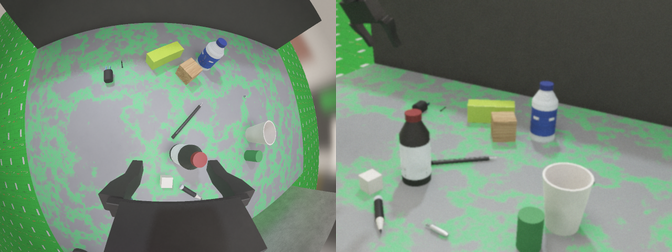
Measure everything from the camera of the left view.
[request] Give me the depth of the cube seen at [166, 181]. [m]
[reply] approx. 0.326 metres
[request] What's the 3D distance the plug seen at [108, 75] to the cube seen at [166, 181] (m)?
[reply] approx. 0.328 metres
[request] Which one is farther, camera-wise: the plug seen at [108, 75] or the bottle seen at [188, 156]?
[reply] the plug
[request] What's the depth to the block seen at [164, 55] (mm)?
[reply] approx. 349 millimetres
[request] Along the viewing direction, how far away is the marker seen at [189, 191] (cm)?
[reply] approx. 35.0 centimetres
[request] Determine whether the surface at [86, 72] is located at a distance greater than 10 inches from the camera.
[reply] yes
